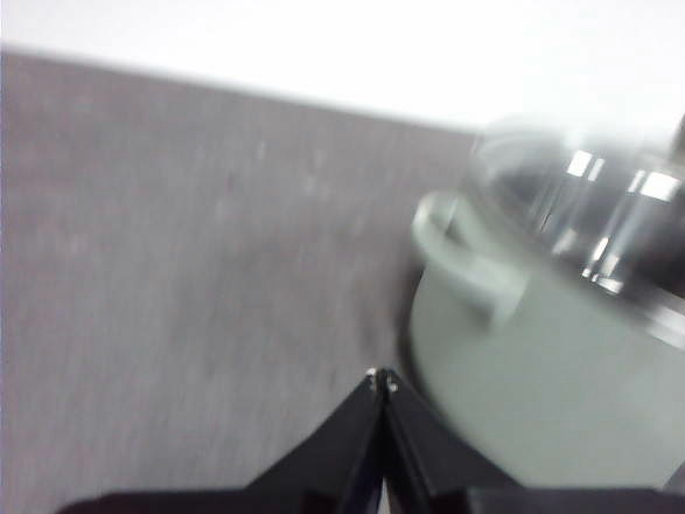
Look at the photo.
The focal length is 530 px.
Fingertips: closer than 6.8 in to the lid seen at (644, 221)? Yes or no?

No.

